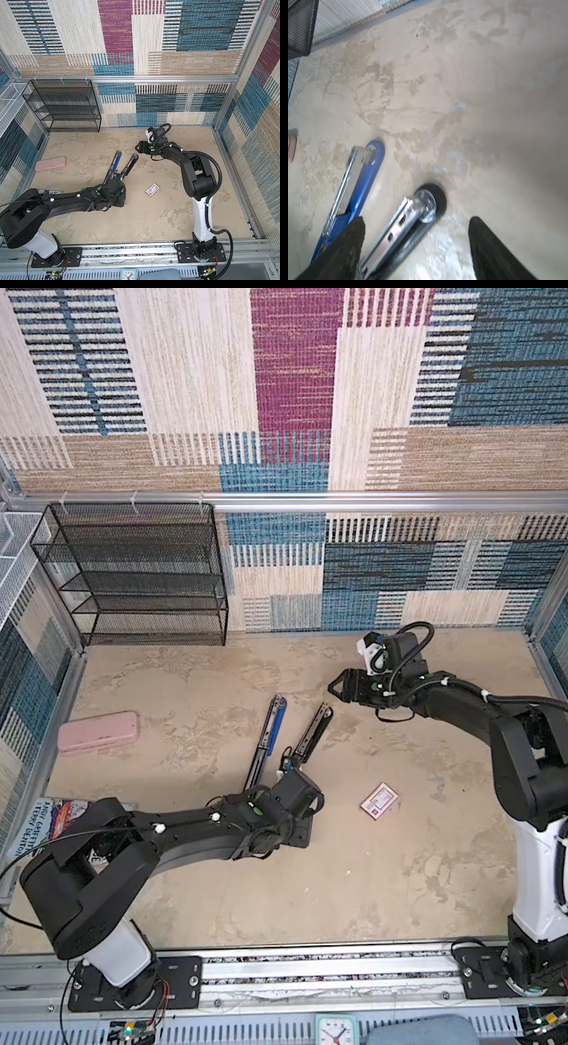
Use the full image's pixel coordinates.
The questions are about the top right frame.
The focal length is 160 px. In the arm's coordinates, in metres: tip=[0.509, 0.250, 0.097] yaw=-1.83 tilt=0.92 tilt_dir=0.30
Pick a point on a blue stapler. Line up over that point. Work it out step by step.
Blue stapler: pixel (362, 179)
Going straight down, the gripper lands at: (458, 211)
Gap right in the image ≈ -0.135 m
Gap up in the image ≈ 0.032 m
Image right, in the arm's axes = (cos(yaw), sin(yaw)) = (cos(-1.83), sin(-1.83)) = (-0.256, -0.967)
Image up, in the arm's axes = (-sin(yaw), cos(yaw)) = (0.967, -0.256)
Move = gap right × image right + gap up × image up = -0.135 × (-0.256, -0.967) + 0.032 × (0.967, -0.256) = (0.066, 0.122) m
Target = tip + move = (0.509, 0.250) + (0.066, 0.122) = (0.575, 0.372) m
Distance to move = √(0.066² + 0.122²) = 0.139 m
Lined up before moving (within 0.02 m)? 0.139 ≥ 0.02, so no
